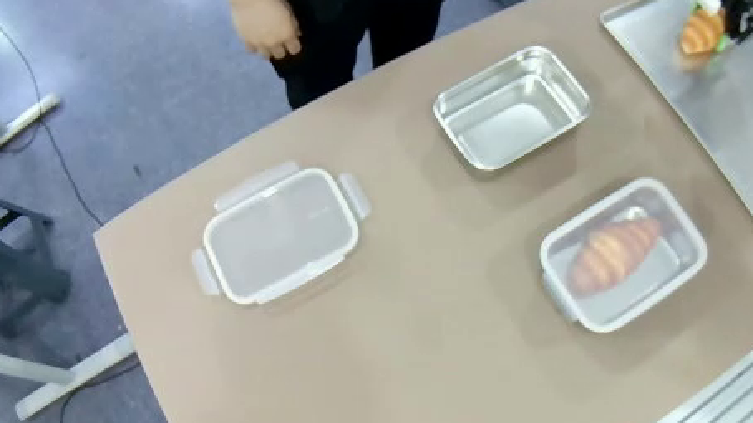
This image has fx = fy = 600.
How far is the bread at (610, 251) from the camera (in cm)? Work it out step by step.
Actual size ≈ 6.9 cm
Opposite edges: (591, 232), (631, 272)
Apparent size = √((631 - 591)² + (272 - 232)²) = 57 px
Depth = focal length · actual size / apparent size = 600 · 6.9 / 57 = 72.6 cm
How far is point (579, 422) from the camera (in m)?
0.690
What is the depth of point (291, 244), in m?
0.744
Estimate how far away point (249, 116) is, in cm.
179.7
